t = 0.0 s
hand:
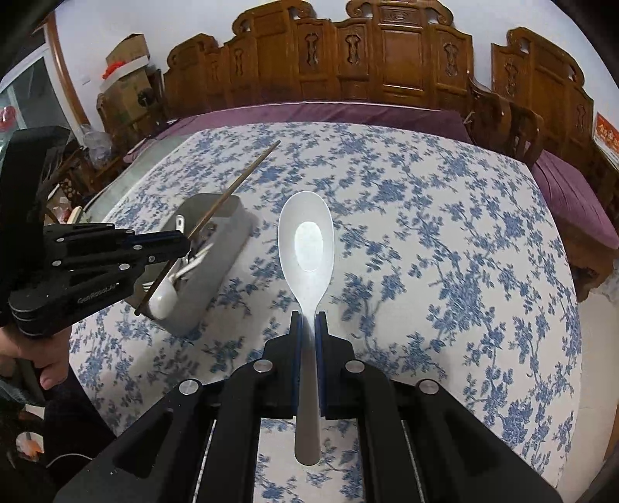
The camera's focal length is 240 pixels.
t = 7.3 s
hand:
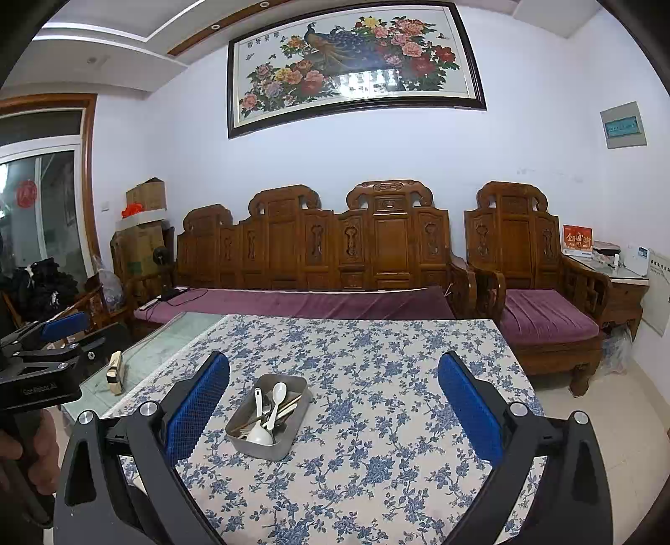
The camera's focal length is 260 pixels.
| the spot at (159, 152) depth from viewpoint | 1824 millimetres |
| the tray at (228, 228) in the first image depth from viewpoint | 301 millimetres |
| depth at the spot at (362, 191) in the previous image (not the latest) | 375 millimetres |
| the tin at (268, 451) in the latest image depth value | 383 millimetres |
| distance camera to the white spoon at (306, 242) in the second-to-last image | 144 millimetres |
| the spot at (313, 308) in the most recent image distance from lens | 1344 millimetres |
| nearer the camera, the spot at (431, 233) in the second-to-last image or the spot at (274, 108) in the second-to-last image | The spot at (431, 233) in the second-to-last image |
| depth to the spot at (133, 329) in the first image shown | 280 millimetres |
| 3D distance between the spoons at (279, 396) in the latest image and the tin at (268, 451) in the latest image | 173 millimetres |
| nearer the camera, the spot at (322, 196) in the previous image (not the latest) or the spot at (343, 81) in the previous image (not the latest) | The spot at (322, 196) in the previous image (not the latest) |
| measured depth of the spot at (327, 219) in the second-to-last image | 145 millimetres |
